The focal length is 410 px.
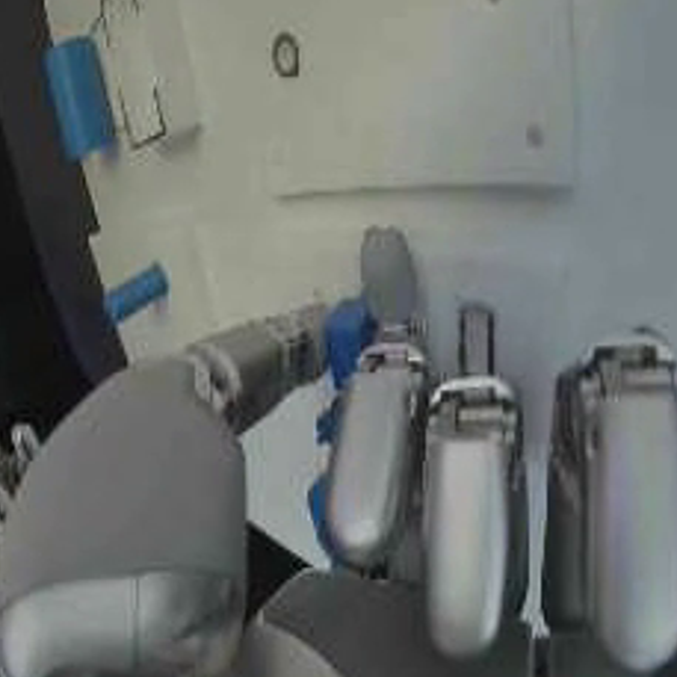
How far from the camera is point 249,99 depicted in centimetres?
15.3

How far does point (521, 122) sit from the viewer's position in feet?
0.31

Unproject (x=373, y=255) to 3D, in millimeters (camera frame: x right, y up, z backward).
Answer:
(12, 22, -133)

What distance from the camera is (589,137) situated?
91 millimetres

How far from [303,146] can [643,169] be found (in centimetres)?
11.3

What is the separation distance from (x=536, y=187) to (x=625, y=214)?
1.04 inches

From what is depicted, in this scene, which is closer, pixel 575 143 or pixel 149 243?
pixel 575 143

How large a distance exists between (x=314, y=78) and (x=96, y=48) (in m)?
0.18

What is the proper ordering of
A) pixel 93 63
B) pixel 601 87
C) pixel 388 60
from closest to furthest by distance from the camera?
pixel 601 87 < pixel 388 60 < pixel 93 63

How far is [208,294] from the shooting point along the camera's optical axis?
0.755ft

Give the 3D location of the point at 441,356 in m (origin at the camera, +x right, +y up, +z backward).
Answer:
(0.038, -0.005, -0.144)

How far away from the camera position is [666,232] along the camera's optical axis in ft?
0.28

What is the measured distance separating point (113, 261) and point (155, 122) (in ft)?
0.53

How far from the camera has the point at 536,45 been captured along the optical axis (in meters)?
0.09

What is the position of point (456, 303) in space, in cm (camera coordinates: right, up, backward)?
(4.1, 1.0, -13.4)

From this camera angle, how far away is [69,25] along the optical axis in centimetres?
21.9

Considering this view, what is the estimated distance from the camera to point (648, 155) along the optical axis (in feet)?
0.27

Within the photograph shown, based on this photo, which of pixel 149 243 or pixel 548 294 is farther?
pixel 149 243

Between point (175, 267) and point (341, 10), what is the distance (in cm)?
16.8

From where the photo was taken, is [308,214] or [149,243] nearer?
[308,214]

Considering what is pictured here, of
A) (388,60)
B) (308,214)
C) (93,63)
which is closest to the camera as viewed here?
(388,60)

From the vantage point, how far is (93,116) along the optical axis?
8.53 inches
